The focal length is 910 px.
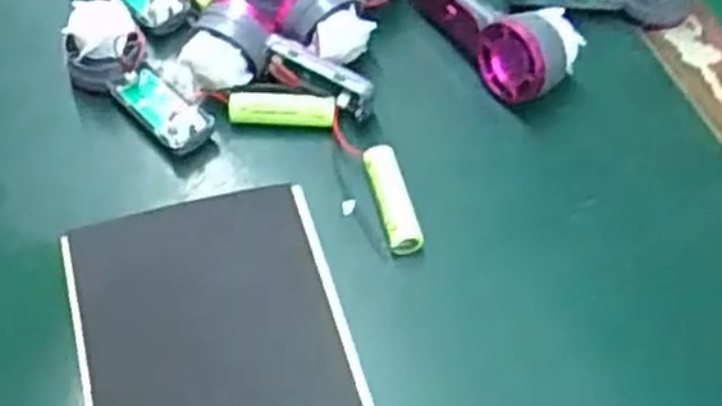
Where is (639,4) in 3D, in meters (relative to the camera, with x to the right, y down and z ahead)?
(0.138, -0.099, 0.469)

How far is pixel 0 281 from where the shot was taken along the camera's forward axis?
15.79 inches

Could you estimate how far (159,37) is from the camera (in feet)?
1.527

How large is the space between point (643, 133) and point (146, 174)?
232 millimetres

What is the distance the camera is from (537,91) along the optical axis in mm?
430

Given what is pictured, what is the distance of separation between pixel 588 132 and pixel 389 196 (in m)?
0.104

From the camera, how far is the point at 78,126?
44.4 cm

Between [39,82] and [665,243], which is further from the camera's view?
[39,82]

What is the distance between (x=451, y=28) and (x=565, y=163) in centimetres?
9.1

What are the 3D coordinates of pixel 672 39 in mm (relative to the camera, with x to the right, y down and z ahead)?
(156, -82, 472)

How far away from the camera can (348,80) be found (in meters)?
0.420

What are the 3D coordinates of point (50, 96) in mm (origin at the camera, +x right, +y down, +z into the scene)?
(-157, -54, 452)

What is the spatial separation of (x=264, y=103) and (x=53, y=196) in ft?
0.353

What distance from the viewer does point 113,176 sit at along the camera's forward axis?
1.375ft

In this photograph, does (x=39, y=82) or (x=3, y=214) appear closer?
(x=3, y=214)

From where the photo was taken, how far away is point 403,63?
0.460 meters

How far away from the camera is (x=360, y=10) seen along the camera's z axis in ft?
1.464

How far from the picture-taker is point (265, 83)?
0.430 metres

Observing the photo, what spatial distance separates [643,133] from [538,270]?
93 mm

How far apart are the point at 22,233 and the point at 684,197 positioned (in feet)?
0.972
